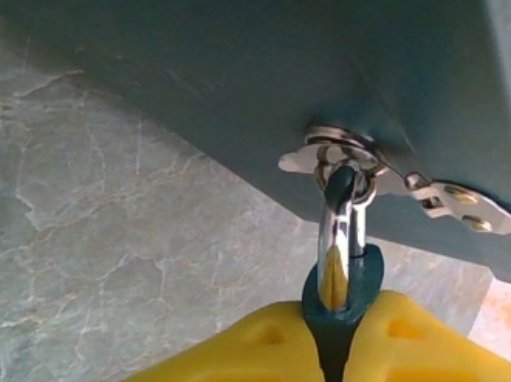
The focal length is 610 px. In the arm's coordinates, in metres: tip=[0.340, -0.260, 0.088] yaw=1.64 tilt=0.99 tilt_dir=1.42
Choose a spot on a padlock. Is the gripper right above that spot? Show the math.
Padlock: pixel (344, 288)
Going straight down, the gripper lands at: (36, 162)
Offset right in the image ≈ 0.000 m
Offset up in the image ≈ 0.015 m (measured in the arm's xy plane; from this camera angle, the point appears below the landing spot)
Image right, in the arm's axes = (cos(yaw), sin(yaw)) = (cos(1.64), sin(1.64)) = (-0.069, 0.998)
Image up, in the arm's axes = (-sin(yaw), cos(yaw)) = (-0.998, -0.069)
Move = offset right · image right + offset up · image up = 0.000 · (-0.069, 0.998) + 0.015 · (-0.998, -0.069) = (-0.015, -0.001) m
Target = tip + move = (0.340, -0.260) + (-0.015, -0.001) = (0.325, -0.261) m
Length of the move = √((-0.015)² + (-0.001)²) = 0.015 m
Lined up (within 0.02 m)? 0.015 < 0.02, so yes
